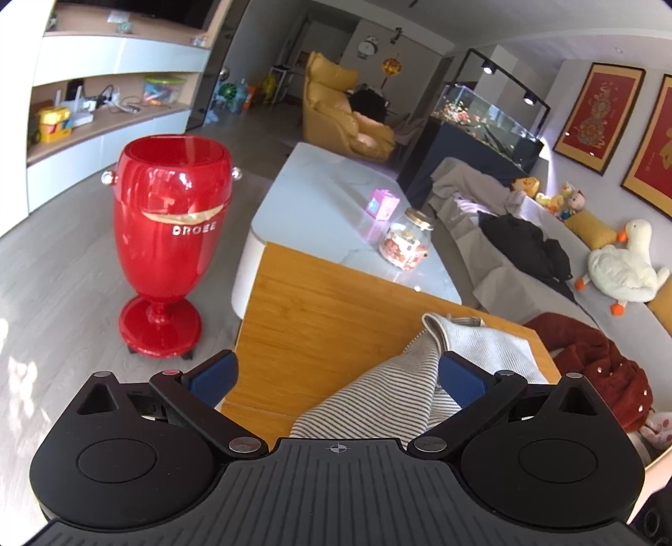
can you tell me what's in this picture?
a black gripper reaches toward a striped cloth on a wooden surface in a living room with a pale coffee table, a shiny red urn-shaped container, a grey sofa with clothes and plush toys, and a yellow armchair in the back.
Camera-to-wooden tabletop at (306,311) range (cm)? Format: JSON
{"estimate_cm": 36.3}
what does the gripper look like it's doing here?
handling a striped cloth or garment
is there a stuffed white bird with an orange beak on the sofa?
yes, there is
